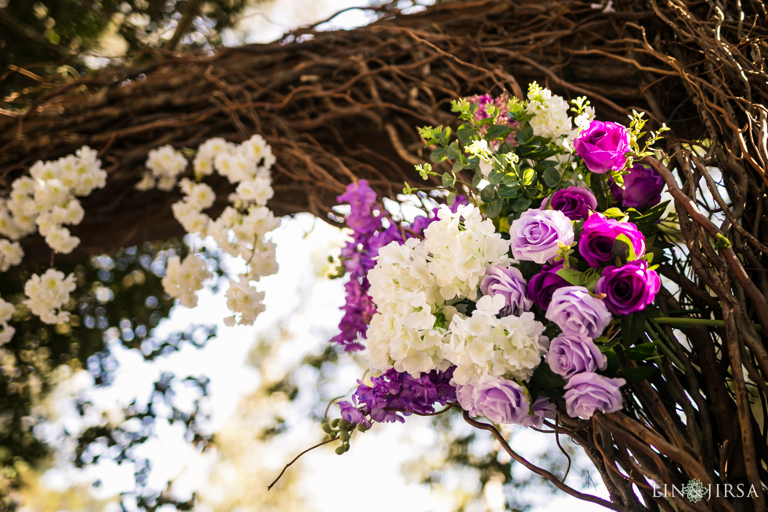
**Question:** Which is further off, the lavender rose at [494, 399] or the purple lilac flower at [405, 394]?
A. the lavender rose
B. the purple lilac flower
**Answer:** B.

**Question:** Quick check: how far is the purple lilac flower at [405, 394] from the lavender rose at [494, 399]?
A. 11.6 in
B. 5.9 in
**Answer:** B.

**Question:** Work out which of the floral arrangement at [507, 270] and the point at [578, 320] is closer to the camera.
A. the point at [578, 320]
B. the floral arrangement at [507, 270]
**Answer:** A.

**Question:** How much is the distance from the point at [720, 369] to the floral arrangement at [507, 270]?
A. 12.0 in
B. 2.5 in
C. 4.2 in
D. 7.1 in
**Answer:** A.

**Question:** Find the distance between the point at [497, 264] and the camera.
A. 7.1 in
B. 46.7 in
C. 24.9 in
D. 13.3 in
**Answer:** C.

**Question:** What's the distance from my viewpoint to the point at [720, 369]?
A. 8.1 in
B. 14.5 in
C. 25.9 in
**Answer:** C.

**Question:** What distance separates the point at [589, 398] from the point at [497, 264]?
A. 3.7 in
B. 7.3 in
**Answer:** B.

